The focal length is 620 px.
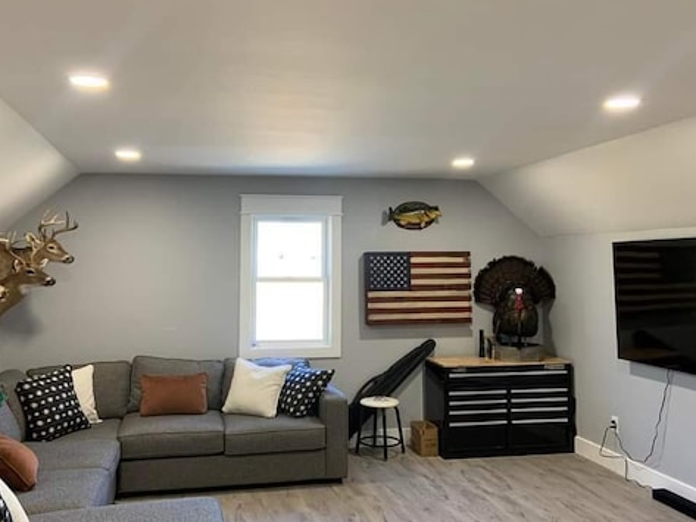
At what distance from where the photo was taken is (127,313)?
17.5ft

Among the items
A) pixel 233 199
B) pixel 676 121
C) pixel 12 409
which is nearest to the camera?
pixel 676 121

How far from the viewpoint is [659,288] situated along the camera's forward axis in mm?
4449

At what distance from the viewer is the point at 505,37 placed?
2.27 meters

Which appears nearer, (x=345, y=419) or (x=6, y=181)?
(x=6, y=181)

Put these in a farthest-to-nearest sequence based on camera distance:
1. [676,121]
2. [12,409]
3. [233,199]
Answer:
[233,199], [12,409], [676,121]

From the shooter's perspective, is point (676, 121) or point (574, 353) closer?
point (676, 121)

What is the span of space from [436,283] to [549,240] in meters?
1.20

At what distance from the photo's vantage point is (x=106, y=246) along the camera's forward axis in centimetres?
532

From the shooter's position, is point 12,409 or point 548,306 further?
point 548,306

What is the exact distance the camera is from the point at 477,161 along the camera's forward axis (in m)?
4.91

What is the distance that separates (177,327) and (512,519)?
308 cm

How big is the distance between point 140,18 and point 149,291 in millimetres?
3667

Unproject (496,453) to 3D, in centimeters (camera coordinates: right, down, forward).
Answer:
(128, 166, 547)

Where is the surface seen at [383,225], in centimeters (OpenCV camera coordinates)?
(33, -33, 583)

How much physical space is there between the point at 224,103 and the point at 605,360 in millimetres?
3854

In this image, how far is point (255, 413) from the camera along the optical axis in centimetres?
479

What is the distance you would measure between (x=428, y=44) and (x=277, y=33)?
1.87 feet

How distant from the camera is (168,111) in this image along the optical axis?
3256 mm

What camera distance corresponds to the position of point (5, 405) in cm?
400

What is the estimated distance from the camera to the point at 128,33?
216 centimetres

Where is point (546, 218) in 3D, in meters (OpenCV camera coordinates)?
(1.79, -0.39, 5.71)

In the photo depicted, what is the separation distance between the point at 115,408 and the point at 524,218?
404cm
